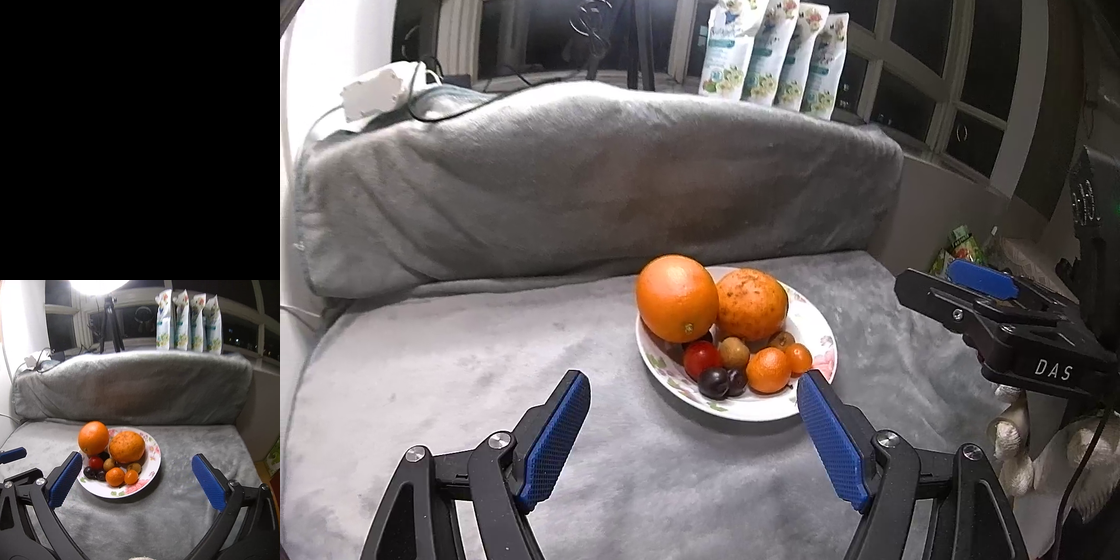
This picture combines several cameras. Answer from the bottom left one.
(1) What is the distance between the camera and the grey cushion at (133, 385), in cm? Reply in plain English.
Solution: Measured from the camera, the grey cushion at (133, 385) is 30.6 centimeters away.
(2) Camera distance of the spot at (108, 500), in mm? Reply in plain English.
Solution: The spot at (108, 500) lies at roughly 205 millimeters from the camera.
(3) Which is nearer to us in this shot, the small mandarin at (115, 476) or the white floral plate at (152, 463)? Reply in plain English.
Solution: Weighing the small mandarin at (115, 476) against the white floral plate at (152, 463) for camera distance, the nearer is the small mandarin.
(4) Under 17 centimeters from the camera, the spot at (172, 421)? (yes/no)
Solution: No
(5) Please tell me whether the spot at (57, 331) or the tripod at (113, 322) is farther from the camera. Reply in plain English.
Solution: In this photo, of the spot at (57, 331) and the tripod at (113, 322), the more distant one is the spot at (57, 331).
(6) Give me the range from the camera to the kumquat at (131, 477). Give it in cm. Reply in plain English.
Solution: Relative to the camera, the kumquat at (131, 477) sits at a depth of 21.5 centimeters.
